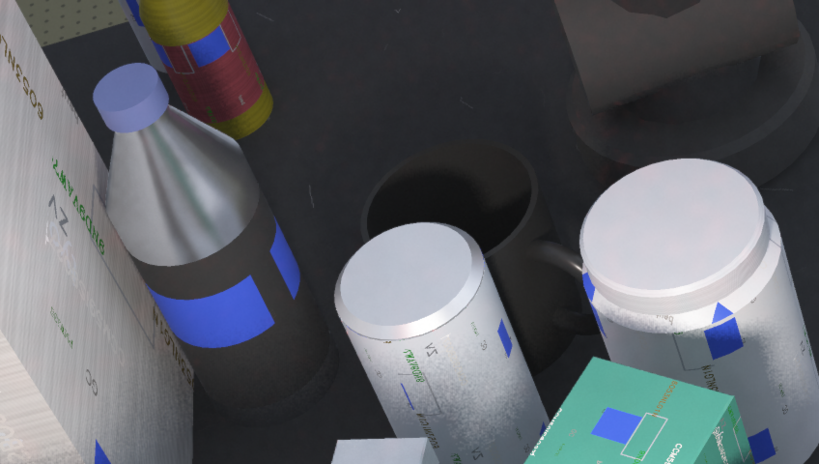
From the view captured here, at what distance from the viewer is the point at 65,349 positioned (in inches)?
38.05

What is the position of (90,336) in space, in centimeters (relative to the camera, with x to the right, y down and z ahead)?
(-13.8, 4.5, 100.3)

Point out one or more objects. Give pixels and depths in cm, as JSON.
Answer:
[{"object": "jar", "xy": [705, 296], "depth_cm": 91.0}]

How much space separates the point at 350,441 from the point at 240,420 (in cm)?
14.8

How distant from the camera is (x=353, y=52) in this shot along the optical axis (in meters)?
1.28

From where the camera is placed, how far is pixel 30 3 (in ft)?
9.11

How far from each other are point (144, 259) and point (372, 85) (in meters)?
0.26

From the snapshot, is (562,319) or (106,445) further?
(562,319)

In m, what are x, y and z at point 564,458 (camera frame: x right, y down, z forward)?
(0.056, 0.082, 0.836)

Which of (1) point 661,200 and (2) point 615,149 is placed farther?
(2) point 615,149

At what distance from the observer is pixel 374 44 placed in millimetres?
1284

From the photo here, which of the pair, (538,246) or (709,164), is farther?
(538,246)

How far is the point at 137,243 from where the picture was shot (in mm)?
1028

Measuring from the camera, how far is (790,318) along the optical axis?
0.95 m

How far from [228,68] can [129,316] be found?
21.0cm

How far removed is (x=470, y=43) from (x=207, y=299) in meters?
0.28

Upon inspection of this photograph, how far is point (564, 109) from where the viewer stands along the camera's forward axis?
1.20 meters

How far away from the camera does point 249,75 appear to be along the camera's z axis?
124.7 cm
